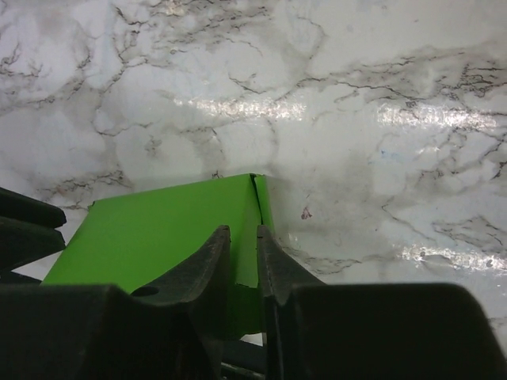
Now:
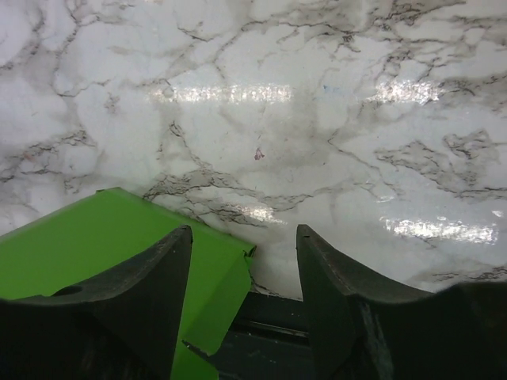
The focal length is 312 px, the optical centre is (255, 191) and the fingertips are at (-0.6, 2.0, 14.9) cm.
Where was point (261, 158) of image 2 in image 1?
[308, 218]
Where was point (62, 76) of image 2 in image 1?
[103, 114]
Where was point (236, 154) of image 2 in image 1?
[281, 211]
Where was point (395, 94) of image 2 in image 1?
[459, 166]
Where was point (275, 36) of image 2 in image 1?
[332, 94]
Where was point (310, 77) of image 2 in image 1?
[367, 140]
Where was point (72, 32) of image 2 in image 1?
[118, 72]
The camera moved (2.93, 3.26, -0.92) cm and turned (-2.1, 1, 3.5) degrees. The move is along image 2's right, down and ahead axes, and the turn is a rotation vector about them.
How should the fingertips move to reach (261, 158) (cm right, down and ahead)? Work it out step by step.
Same point in image 1: (308, 218)
Lens distortion: small
Corrected for the turn = (308, 218) rotated by (2.1, -1, -3.5) degrees = (303, 203)
Shift in y = 203 - 158 = 45 px
Pixels from centre = 203 - 191 = 12 px
Depth = (focal length * move down - pixels from centre * move ahead) / shift = (312 * 3.26 - 12 * (-0.92)) / 45 = (1017.12 - (-11.04)) / 45 = 1028.16 / 45 = 22.8 cm
Right of the camera = (x - centre x) * depth / focal length = (261 - 255) * 22.8 / 312 = 0.4 cm
Down from the camera = (y - centre y) * depth / focal length = (158 - 191) * 22.8 / 312 = -2.4 cm
Offset = (right, down, depth) - fingertips = (0.4, -2.4, 22.8) - (-0.6, 2.0, 14.9) = (1.0, -4.4, 7.9) cm
Between the fingers? no
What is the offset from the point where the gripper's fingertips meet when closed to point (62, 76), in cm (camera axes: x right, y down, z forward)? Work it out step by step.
Same point in image 1: (103, 114)
Lens distortion: small
Corrected for the turn = (103, 114) rotated by (2.1, -1, -3.5) degrees = (90, 111)
Shift in y = 111 - 76 = 35 px
Pixels from centre = 111 - 191 = -80 px
Depth = (focal length * move down - pixels from centre * move ahead) / shift = (312 * 3.26 - (-80) * (-0.92)) / 35 = (1017.12 - 73.6) / 35 = 943.52 / 35 = 27.0 cm
Right of the camera ~ -17.0 cm
Down from the camera ~ -10.1 cm
Offset = (right, down, depth) - fingertips = (-17.0, -10.1, 27.0) - (-0.6, 2.0, 14.9) = (-16.4, -12.1, 12.1) cm
Between the fingers? no
